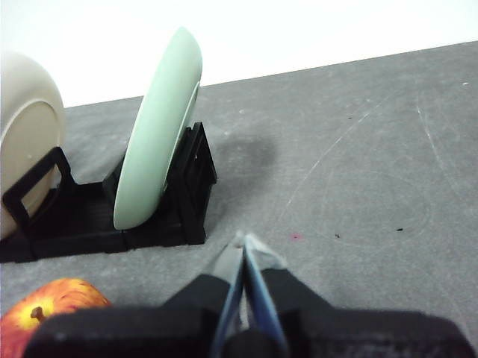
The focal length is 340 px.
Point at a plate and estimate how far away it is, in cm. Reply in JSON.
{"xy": [168, 102], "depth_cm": 24.6}
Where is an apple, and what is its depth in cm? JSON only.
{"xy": [63, 294], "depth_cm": 21.2}
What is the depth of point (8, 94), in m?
0.294
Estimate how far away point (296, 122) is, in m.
0.518
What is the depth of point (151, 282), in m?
0.297
